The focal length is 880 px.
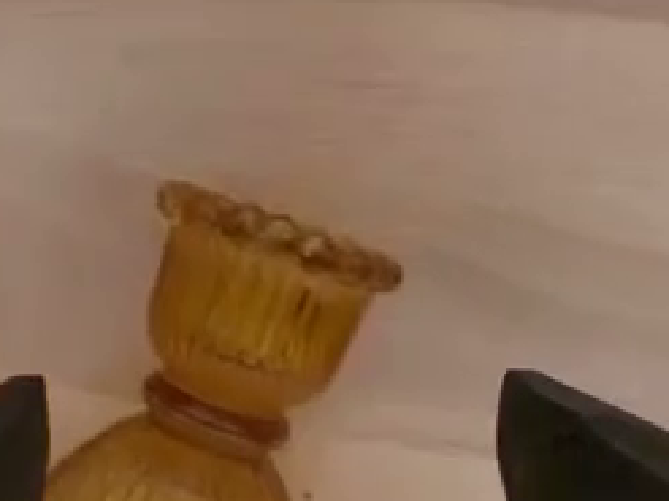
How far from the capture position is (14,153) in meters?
0.152

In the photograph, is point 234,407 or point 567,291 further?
point 567,291

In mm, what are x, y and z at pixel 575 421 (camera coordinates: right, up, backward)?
(24, -18, -95)

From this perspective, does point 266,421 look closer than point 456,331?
Yes

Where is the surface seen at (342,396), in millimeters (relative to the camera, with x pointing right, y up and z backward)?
(1, -27, -164)

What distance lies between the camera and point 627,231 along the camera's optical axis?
0.517ft

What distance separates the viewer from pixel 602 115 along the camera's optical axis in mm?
153

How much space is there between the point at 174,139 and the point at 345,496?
0.075m

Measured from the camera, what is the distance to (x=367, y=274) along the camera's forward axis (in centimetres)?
14.3

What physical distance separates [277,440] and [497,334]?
0.044 m

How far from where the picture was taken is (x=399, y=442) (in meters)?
0.167

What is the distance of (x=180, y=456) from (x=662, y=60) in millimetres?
100

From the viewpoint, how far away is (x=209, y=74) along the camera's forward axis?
150 mm

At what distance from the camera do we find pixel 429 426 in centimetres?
16.6

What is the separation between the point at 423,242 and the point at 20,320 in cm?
7.6

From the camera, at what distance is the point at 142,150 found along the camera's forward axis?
0.153 meters
